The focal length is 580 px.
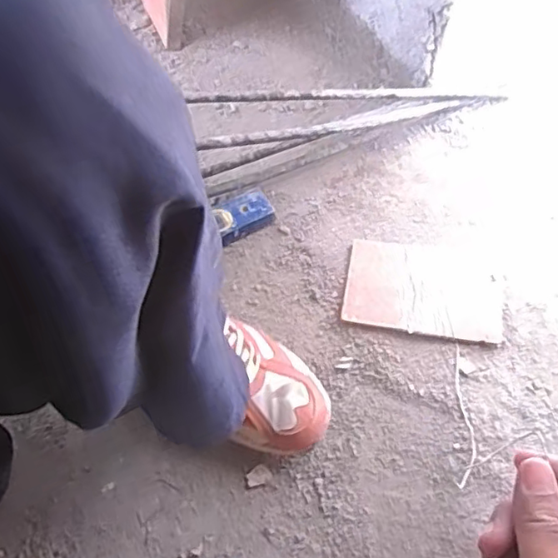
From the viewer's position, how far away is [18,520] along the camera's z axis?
0.57 metres

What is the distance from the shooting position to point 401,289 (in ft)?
2.25

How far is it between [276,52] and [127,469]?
2.213 feet

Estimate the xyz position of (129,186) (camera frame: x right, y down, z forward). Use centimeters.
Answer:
(-4.6, -2.8, 17.9)

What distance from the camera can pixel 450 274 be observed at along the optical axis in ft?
2.30

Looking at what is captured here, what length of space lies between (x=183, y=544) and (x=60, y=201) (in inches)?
19.13

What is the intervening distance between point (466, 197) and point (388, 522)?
0.43 m

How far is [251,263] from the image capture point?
727 millimetres

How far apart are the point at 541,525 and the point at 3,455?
0.26m

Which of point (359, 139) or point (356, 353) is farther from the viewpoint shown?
point (359, 139)

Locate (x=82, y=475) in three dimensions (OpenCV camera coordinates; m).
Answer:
(-0.201, 0.201, 0.597)

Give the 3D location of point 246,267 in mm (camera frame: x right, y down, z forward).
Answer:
(-40, -14, 724)

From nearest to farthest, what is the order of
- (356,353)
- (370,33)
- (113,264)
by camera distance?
(113,264), (356,353), (370,33)

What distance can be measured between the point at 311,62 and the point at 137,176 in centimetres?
81.1

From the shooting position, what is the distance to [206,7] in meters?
0.99

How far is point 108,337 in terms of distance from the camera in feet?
0.71

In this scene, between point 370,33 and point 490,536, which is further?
point 370,33

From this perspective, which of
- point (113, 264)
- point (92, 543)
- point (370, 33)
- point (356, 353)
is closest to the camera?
point (113, 264)

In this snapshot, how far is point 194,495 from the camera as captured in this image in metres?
0.58

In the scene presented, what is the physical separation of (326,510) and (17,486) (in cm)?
31.2

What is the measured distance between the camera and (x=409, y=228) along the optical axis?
29.51 inches

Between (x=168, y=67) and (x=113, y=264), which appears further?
(x=168, y=67)

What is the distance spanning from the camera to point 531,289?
27.69 inches
